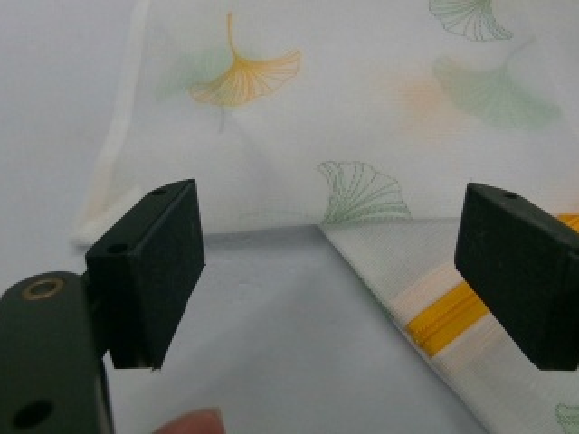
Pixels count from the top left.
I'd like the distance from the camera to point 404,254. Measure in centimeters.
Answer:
14.0 centimeters
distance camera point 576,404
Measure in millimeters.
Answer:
110 millimeters
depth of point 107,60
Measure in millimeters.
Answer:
222 millimeters
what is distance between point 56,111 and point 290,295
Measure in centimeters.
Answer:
15.9 centimeters
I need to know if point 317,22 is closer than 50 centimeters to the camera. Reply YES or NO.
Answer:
YES
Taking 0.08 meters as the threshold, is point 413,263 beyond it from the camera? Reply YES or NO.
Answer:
YES
